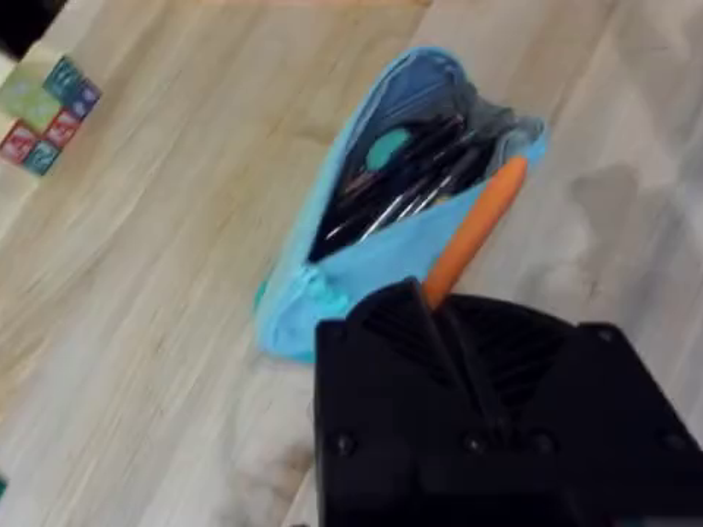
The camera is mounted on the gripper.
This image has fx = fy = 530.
Q: camera to the bag @ (340, 278) distance pls
1) 13 in
2) 7 in
A: 1
Q: Going by depth from the camera, is the spot at pixel (475, 66) the nearer one relative to the black pen @ (406, 186)?
1) Yes
2) No
A: 2
Q: does the camera sit more than 9 in from the spot at pixel (205, 299)
1) No
2) Yes
A: 2
Q: Would you say the spot at pixel (554, 62) sits under 8.5 in away from the camera?
1) No
2) Yes
A: 1
Q: depth of the spot at pixel (198, 245)
1) 9 in
2) 54 in
3) 17 in
4) 30 in
A: 3
Q: The spot at pixel (317, 109) closer than 40 in to the lens?
1) Yes
2) No
A: 1
Q: For the log: distance between the bag @ (340, 278) and the black pen @ (406, 186)? A rough figure will do.
A: 4 in
Q: Report the depth value at the spot at pixel (612, 215).
1) 17 in
2) 27 in
3) 10 in
A: 1
